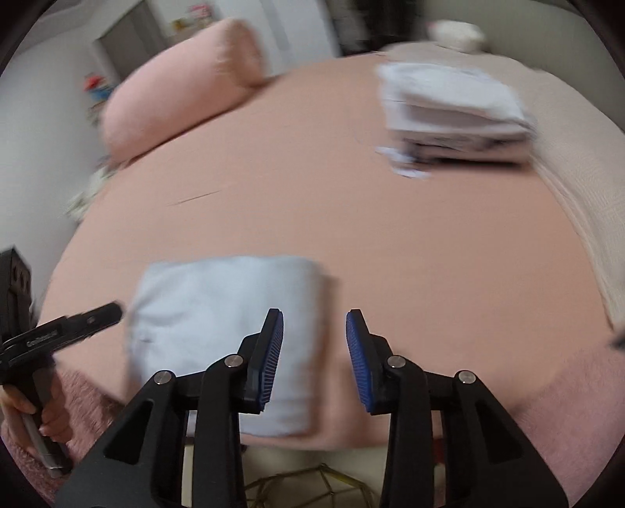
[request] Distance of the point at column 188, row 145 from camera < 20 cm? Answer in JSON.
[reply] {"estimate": false}
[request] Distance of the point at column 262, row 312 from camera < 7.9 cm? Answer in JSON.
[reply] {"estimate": false}
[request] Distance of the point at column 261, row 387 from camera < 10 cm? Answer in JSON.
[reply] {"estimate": true}
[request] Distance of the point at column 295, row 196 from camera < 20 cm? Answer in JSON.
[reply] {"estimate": false}
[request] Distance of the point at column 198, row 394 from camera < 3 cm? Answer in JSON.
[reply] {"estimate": false}
